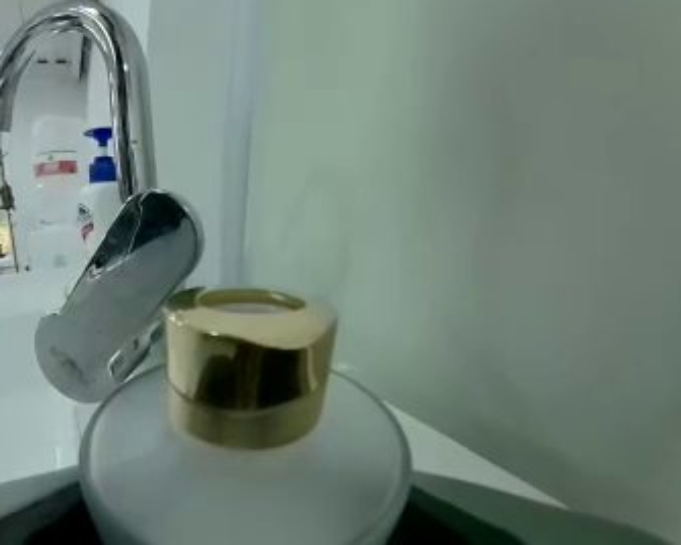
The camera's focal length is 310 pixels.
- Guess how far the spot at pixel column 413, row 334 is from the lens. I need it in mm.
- Roughly 265 mm
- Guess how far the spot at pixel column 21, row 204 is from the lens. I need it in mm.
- Roughly 2274 mm
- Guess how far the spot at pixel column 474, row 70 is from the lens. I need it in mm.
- Roughly 220 mm
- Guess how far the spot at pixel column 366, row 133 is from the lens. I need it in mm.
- Roughly 293 mm
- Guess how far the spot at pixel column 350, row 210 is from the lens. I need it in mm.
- Roughly 312 mm
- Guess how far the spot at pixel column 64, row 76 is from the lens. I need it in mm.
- Roughly 2449 mm
